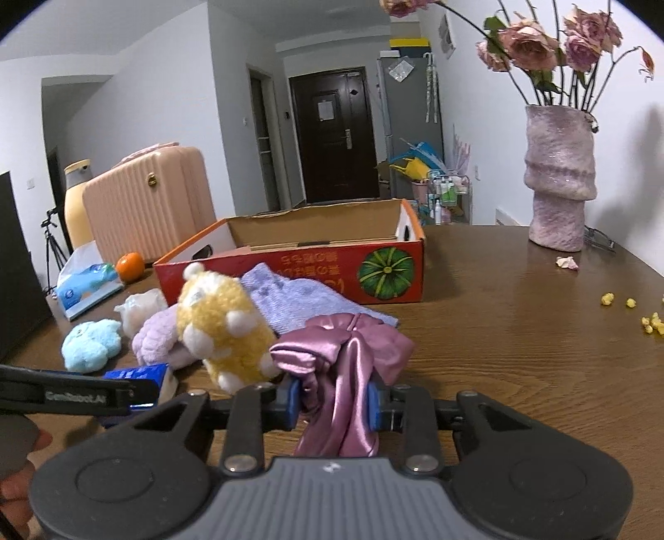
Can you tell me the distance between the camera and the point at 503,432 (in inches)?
2.44

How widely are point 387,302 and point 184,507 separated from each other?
305 mm

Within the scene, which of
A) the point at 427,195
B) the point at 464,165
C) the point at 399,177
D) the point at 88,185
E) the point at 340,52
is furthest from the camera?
the point at 340,52

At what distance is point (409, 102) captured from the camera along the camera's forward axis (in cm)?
242.0

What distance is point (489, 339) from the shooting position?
0.838 feet

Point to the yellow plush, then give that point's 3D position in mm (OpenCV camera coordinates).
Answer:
(223, 328), at (-68, 18, 185)

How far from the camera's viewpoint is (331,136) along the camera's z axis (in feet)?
14.101

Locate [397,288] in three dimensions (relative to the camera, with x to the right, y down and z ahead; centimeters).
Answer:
(6.8, -1.2, 32.2)

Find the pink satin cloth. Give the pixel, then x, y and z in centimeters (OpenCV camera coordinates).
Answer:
(349, 353), at (0.7, 2.2, 12.6)

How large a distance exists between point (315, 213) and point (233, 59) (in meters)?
3.218

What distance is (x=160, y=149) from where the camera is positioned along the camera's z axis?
0.478 m

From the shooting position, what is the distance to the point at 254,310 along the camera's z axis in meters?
0.204

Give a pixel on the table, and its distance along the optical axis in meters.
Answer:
(518, 353), 0.232 meters

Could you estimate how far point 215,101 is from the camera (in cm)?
225.6

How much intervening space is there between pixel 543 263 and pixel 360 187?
15.114 ft

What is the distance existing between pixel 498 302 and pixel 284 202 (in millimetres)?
4129

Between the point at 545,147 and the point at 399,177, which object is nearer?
the point at 545,147

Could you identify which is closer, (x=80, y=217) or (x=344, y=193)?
(x=80, y=217)

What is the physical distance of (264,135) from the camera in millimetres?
3497

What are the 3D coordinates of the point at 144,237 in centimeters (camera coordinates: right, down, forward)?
(-39.6, -13.0, 55.3)
